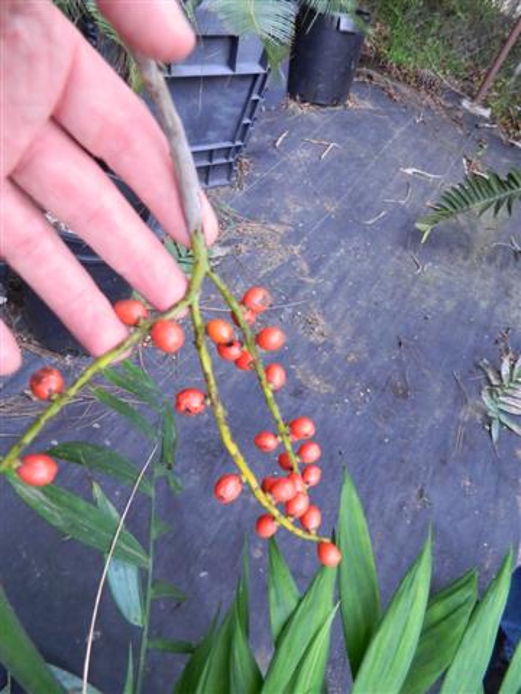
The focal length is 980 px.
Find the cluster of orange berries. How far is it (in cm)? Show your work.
Location: (196, 405)
Endpoints: (45, 367), (320, 474)
Size in the image = sqrt((320 - 45)**2 + (474 - 367)**2) = 295 px
Physical size ~ 12.3 cm
Depth = focal length * physical size / size in the image = 980 * 12.3 / 295 = 40.9 cm
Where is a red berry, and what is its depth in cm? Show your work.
Location: (38, 470)
Endpoints: (16, 470), (57, 469)
Size in the image = sqrt((57 - 16)**2 + (470 - 469)**2) = 41 px
Physical size ~ 1.5 cm
Depth = focal length * physical size / size in the image = 980 * 1.5 / 41 = 35.9 cm
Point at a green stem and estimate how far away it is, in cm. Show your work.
Location: (227, 431)
Endpoints: (190, 307), (303, 538)
Size in the image = sqrt((303 - 190)**2 + (538 - 307)**2) = 257 px
Physical size ~ 9.9 cm
Depth = focal length * physical size / size in the image = 980 * 9.9 / 257 = 37.8 cm
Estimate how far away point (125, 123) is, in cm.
47.2
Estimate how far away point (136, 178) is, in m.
0.466
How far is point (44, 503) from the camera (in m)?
0.453
